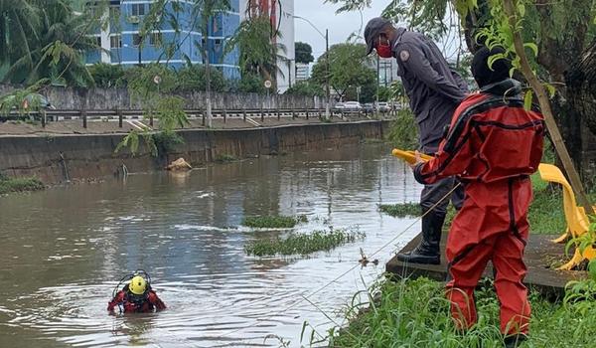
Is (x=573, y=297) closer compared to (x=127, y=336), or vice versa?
(x=573, y=297)

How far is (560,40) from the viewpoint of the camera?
9.37 metres

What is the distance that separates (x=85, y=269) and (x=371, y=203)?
28.6 feet

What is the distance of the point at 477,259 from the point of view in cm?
435

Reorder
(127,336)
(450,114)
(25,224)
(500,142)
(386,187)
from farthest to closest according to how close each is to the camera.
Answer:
(386,187)
(25,224)
(127,336)
(450,114)
(500,142)

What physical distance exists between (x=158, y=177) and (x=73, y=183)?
9.76ft

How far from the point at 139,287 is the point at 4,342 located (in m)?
1.35

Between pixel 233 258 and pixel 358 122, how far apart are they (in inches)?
1590

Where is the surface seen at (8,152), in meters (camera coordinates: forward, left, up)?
(24.42, 7.83, 0.58)

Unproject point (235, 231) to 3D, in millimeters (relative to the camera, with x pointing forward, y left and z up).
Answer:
(15531, 1067, -982)

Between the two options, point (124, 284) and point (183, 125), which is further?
point (124, 284)

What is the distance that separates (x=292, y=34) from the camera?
156ft

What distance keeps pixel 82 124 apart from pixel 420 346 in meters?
27.3

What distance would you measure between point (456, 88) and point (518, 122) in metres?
1.44

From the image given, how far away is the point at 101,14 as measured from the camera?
6.57m

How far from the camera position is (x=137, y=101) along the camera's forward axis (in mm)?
7234

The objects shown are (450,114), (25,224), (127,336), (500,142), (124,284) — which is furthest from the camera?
(25,224)

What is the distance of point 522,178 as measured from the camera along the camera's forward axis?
433 cm

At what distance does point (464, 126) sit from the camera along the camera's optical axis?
427 cm

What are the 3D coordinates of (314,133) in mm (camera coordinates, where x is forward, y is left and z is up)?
(45750, -830, 2037)

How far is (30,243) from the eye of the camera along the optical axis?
14.8 meters

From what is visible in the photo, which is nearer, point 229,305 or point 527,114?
point 527,114

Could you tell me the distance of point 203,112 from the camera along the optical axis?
38.4 metres
